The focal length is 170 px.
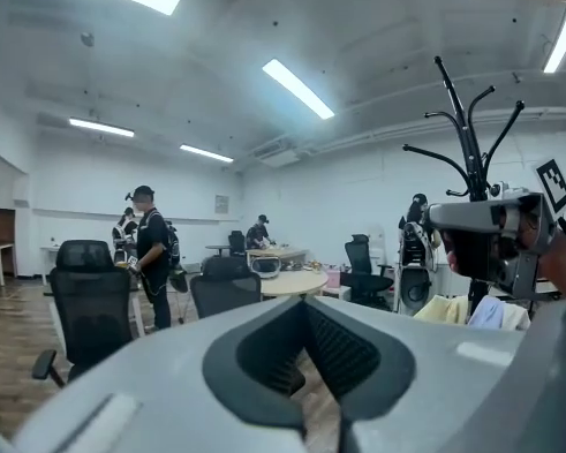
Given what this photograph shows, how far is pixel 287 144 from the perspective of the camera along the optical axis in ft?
10.809

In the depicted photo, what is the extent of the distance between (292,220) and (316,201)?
760 mm

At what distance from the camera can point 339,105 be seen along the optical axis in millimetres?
2671

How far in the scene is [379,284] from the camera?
2.154 meters

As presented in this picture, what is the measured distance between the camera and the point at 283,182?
421.1 cm

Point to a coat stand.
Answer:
[470, 150]

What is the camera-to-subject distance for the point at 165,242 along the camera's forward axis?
1595 millimetres

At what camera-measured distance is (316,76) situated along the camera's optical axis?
2.076 m

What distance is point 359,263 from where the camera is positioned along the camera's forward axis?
247.3 cm

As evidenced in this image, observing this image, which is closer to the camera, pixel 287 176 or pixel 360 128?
pixel 360 128

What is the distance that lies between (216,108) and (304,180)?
2.315 meters

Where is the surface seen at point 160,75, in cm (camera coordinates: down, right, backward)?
(-214.6, -186.1, -174.6)

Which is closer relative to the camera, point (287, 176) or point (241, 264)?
point (241, 264)

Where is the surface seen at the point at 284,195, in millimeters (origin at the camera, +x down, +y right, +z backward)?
(-758, 23, -4185)

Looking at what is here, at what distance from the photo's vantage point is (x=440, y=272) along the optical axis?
2032mm

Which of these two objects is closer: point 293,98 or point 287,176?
point 293,98

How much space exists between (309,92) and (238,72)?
1.278 m

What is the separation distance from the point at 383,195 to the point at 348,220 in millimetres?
779
